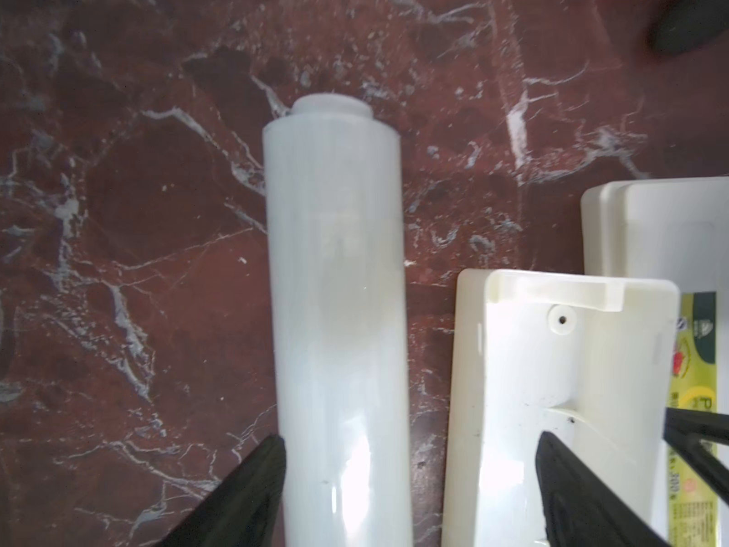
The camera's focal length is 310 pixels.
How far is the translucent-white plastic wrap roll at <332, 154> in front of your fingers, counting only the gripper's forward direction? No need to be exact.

7 cm in the pointing direction.

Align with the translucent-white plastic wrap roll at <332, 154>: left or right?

Confirmed: left.

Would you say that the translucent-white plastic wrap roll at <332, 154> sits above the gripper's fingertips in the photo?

Yes.

